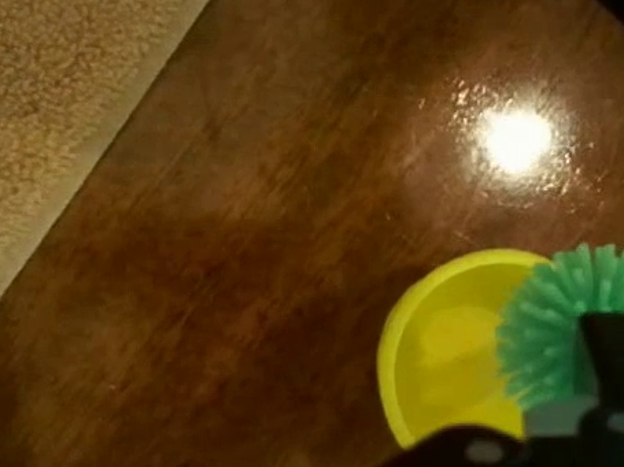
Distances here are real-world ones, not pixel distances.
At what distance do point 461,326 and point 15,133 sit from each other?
12.1 cm

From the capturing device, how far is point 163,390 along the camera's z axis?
26.4cm

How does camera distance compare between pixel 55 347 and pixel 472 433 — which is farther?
pixel 55 347

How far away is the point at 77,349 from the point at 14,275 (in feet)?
0.077

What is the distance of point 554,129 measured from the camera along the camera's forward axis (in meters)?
0.279

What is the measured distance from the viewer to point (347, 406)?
270 mm

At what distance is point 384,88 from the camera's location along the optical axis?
0.893 ft

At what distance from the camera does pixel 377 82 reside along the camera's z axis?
0.893 ft

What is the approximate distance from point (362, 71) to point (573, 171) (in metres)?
0.066

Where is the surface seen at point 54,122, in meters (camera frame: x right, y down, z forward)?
(-0.062, -0.027, 0.257)

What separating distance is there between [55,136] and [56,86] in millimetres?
12

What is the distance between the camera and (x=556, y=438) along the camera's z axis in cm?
12.9

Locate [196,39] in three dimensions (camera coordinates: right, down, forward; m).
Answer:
(-0.029, -0.050, 0.265)

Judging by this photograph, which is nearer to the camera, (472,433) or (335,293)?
(472,433)

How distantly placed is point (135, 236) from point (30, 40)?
53mm

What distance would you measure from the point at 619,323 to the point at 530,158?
129 mm

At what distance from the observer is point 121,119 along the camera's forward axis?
0.260 metres

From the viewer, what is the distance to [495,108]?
277 millimetres

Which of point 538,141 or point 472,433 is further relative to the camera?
point 538,141

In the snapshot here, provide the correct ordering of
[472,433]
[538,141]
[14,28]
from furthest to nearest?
[538,141] → [14,28] → [472,433]

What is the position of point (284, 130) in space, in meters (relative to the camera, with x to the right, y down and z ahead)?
(-0.007, -0.027, 0.269)

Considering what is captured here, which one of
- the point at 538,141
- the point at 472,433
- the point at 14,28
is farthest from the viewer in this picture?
the point at 538,141

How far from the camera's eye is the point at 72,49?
0.258 meters
